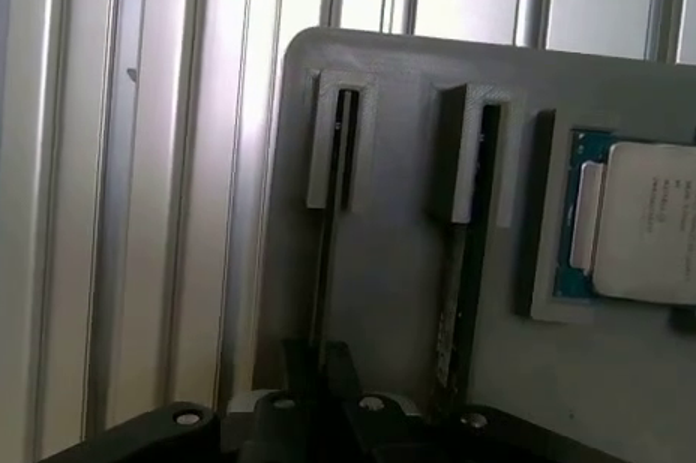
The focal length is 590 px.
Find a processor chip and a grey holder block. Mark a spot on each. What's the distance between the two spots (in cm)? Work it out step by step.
Processor chip: at (659, 219), depth ≈ 15.5 cm
Grey holder block: at (390, 307), depth ≈ 17.0 cm
Offset across the image ≈ 7.3 cm
Depth offset = 17.0 − 15.5 = 1.5 cm
Straight-line distance = √(offset across the image² + depth offset²) = √(7.3² + 1.5²) = 7.5 cm
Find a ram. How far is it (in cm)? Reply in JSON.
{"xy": [329, 216], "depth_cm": 16.5}
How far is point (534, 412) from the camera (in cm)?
17.1
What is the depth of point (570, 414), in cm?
17.1
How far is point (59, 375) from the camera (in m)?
0.177
